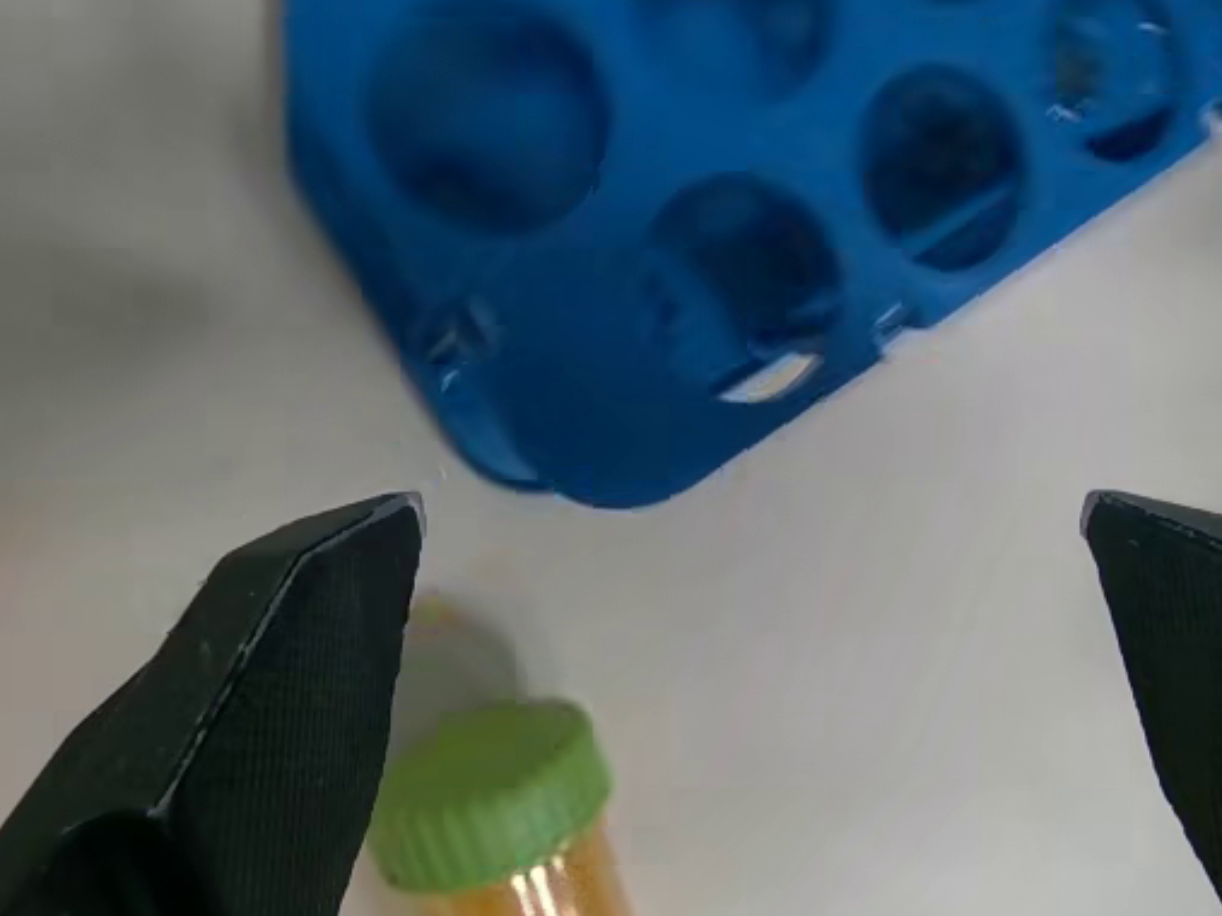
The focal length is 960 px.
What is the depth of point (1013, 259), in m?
0.140
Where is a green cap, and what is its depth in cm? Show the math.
Pixel: (507, 779)
Opposite edges: (454, 717), (513, 873)
Span in the image = sqrt((513 - 454)^2 + (873 - 717)^2) = 167 px
Physical span: about 2.5 cm
Distance = focal length * physical span / span in the image = 960 * 2.5 / 167 = 14.4 cm
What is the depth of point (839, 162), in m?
0.132
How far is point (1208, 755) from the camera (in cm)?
8.0
